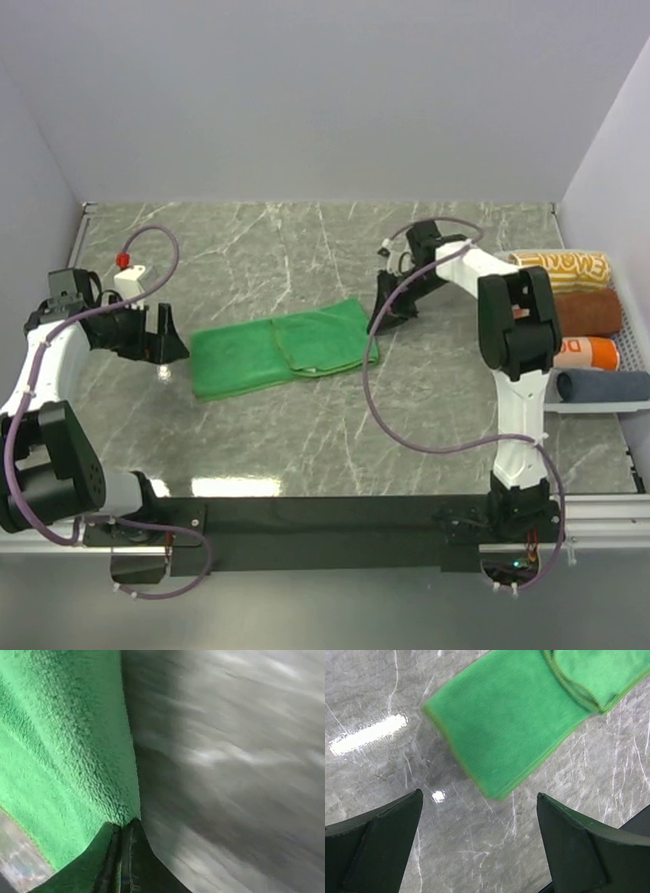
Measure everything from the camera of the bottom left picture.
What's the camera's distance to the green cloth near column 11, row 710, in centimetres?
15.8

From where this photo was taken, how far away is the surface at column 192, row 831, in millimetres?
152

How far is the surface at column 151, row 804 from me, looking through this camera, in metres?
0.161

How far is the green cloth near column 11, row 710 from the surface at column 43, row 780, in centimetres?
4.0

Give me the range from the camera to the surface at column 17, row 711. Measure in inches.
6.1

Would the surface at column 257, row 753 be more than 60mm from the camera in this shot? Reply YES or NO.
YES

